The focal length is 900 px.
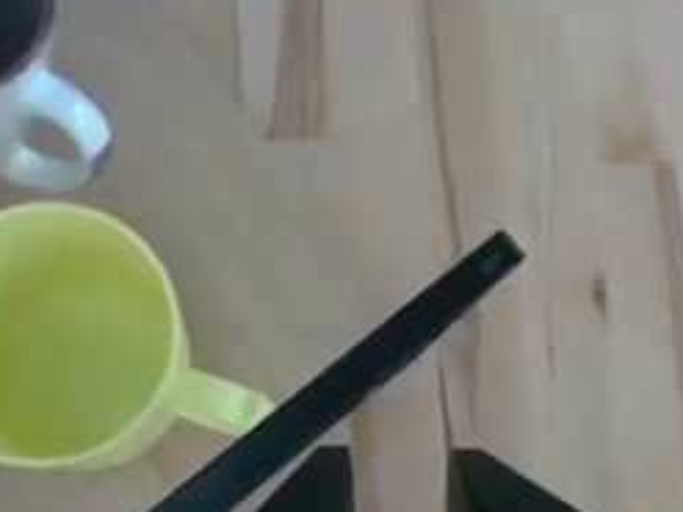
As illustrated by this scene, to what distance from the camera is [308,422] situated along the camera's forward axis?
24.3 cm

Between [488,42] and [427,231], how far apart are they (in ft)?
0.355

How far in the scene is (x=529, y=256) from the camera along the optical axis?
449mm

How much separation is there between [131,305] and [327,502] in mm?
282

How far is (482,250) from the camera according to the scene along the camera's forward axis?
0.856 ft

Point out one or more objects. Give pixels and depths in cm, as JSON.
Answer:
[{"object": "white handle", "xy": [51, 125], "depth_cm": 33.0}]

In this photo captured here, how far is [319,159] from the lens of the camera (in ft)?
1.494

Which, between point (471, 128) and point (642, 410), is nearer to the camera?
point (642, 410)

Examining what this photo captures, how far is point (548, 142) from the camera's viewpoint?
1.533 feet

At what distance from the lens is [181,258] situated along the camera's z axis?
0.392 meters

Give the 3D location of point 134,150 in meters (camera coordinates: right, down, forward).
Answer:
(-0.092, -0.046, 0.404)

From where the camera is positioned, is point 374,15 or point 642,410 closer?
point 642,410

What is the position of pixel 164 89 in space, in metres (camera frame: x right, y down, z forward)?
(-0.079, -0.074, 0.413)

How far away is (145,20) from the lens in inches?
16.60

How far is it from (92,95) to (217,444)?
0.543 ft

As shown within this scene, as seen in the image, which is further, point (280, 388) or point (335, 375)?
point (280, 388)

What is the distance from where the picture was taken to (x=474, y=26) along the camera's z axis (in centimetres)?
48.2

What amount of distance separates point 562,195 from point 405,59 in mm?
106
